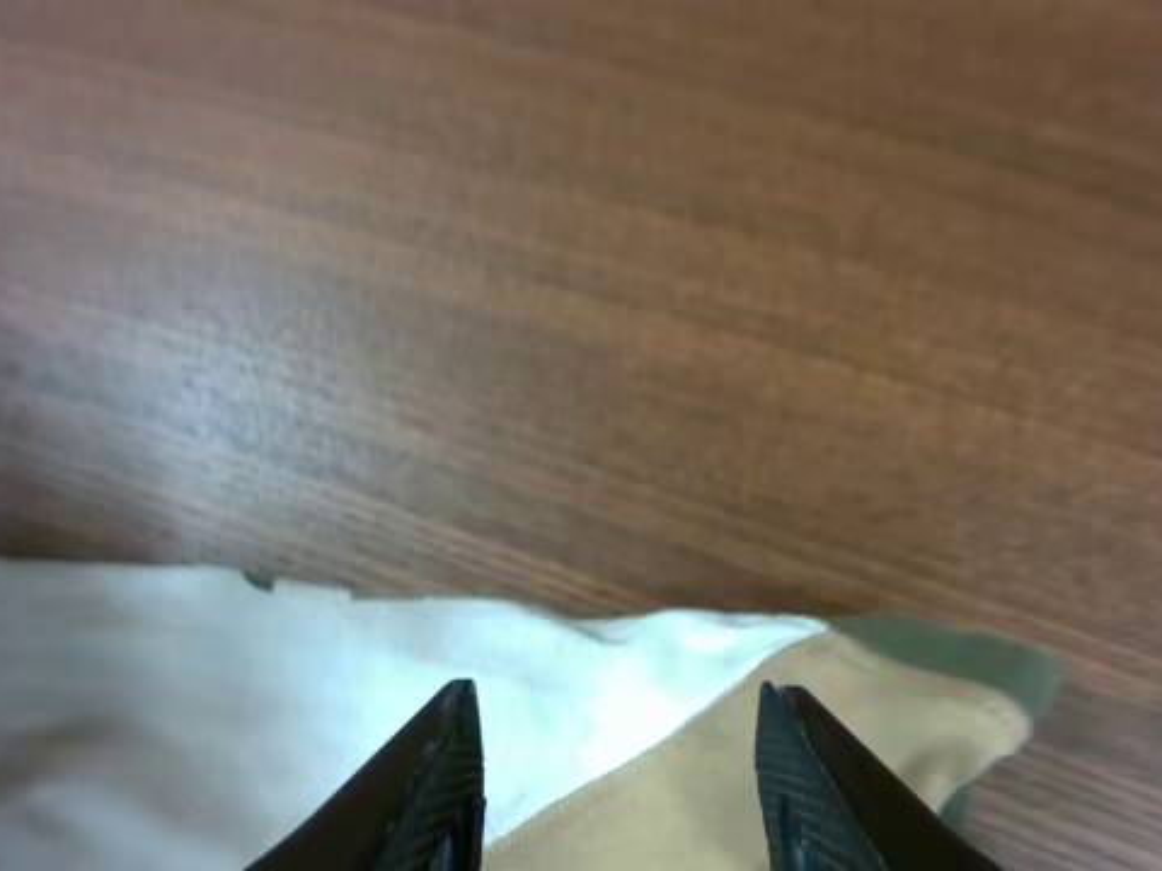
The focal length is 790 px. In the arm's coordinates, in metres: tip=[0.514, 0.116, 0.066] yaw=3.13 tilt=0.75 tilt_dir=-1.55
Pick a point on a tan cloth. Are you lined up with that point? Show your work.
Tan cloth: pixel (664, 814)
Spot straight below the gripper: (649, 707)
Gap right in the picture ~ 0.003 m
Gap up in the picture ~ -0.021 m
Picture right, in the arm's axes = (cos(yaw), sin(yaw)) = (cos(3.13), sin(3.13)) = (-1.000, 0.012)
Picture up, in the arm's axes = (-sin(yaw), cos(yaw)) = (-0.012, -1.000)
Move = gap right * picture right + gap up * picture up = 0.003 * (-1.000, 0.012) + (-0.021) * (-0.012, -1.000) = (-0.003, 0.021) m
New position = tip + move = (0.514, 0.116) + (-0.003, 0.021) = (0.511, 0.137) m
Length of the move = sqrt((-0.003)**2 + 0.021**2) = 0.021 m
Lined up (within 0.02 m)? 0.021 >= 0.02, so no
